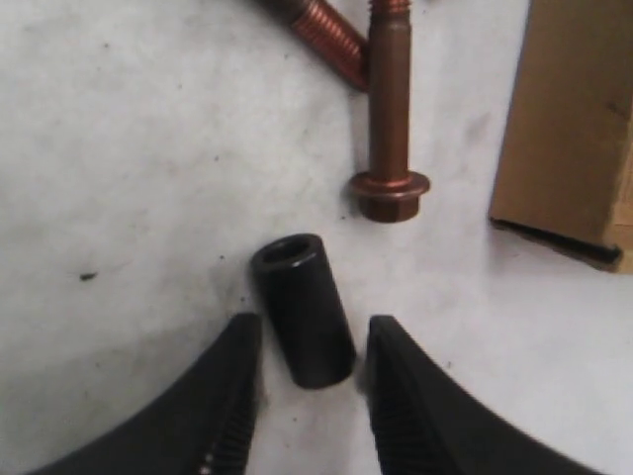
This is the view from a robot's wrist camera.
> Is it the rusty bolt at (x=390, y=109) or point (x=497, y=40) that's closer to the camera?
the rusty bolt at (x=390, y=109)
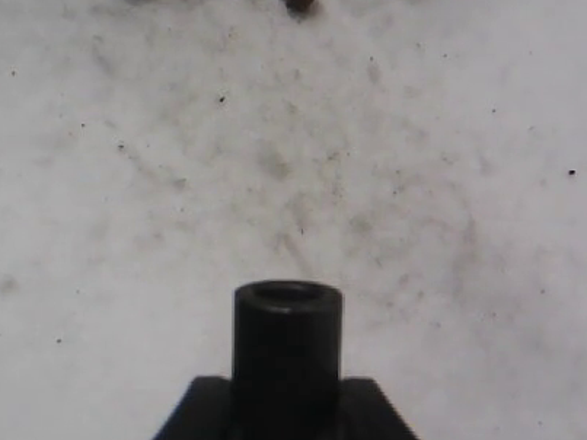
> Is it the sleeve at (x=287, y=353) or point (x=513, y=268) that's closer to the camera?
the sleeve at (x=287, y=353)
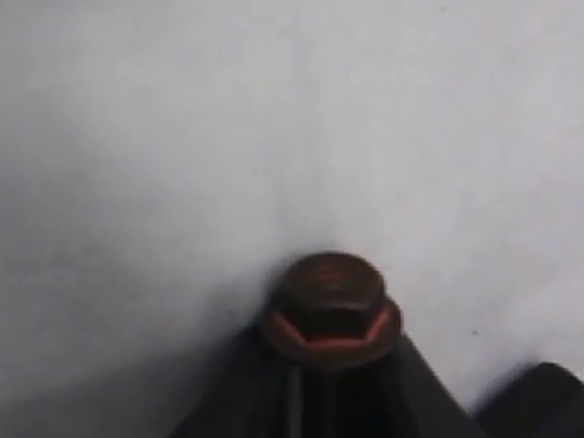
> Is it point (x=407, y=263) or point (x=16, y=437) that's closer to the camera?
point (x=16, y=437)
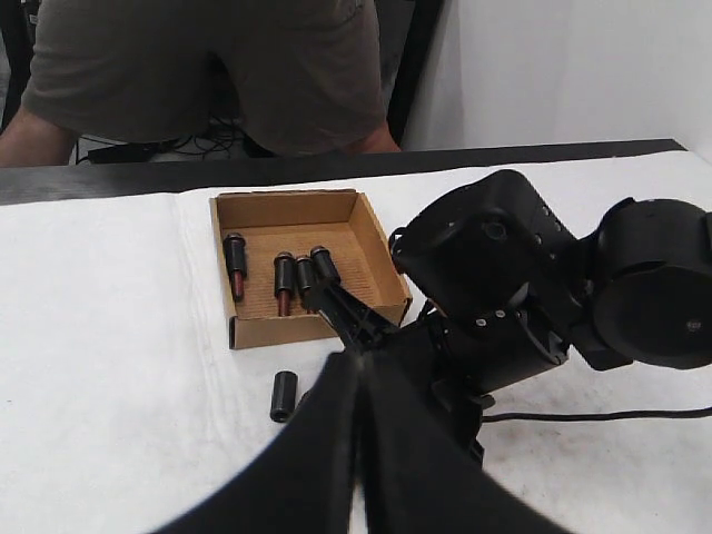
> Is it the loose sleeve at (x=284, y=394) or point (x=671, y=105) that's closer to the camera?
the loose sleeve at (x=284, y=394)
